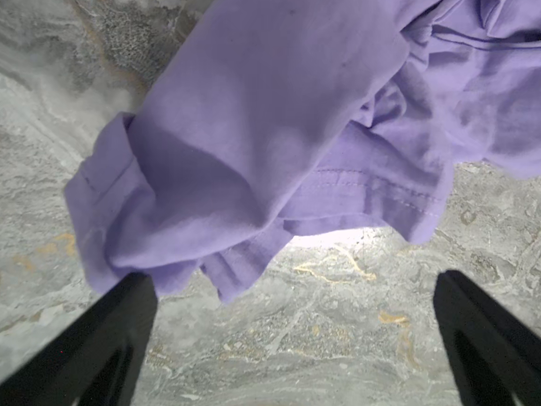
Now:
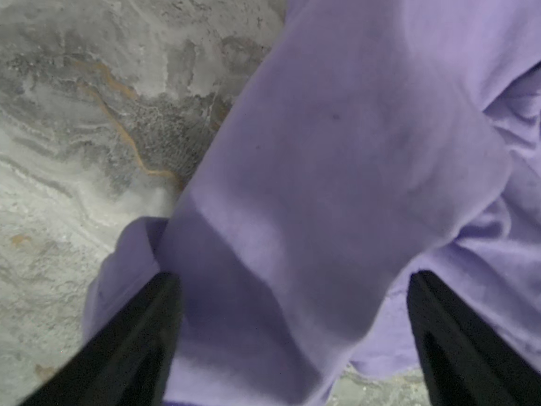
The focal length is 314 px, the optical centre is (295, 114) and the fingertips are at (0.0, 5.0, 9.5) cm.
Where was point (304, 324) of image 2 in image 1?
[259, 172]
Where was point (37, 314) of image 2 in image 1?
out of view
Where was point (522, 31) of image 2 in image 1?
out of view
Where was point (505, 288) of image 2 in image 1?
[400, 157]
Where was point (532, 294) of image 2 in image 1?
[417, 158]
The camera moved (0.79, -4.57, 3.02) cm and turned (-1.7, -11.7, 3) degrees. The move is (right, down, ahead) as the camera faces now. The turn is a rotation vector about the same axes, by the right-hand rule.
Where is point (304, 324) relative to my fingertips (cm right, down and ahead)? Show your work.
Same point in image 1: (259, 172)
Lens distortion: small
Corrected for the turn = (259, 172) rotated by (1.7, 11.7, -3) degrees = (326, 162)
Parallax in y = 162 - 324 = -162 px
Pixels from centre = 162 - 114 = 48 px
Depth = (focal length × move down - pixels from centre × move ahead) / parallax = (314 × (-4.57) - 48 × 3.02) / (-162) = (-1434.98 - 144.96) / (-162) = -1579.94 / (-162) = 9.8 cm
Right of the camera ≈ 0.3 cm
Down from the camera ≈ 6.1 cm
Offset = (right, down, depth) - fingertips = (0.3, 6.1, 9.8) - (0.0, 5.0, 9.5) = (0.3, 1.1, 0.3) cm
Is that point where the fingertips would close? maybe
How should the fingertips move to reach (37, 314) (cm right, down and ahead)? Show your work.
Same point in image 1: out of view, so can't triangulate
Depth by eye ≈ 15.6 cm
Right of the camera ≈ -12.8 cm
Down from the camera ≈ 9.4 cm
Offset = (right, down, depth) - fingertips = (-12.8, 9.4, 15.6) - (0.0, 5.0, 9.5) = (-12.8, 4.4, 6.1) cm
Is that point where the fingertips would close? no
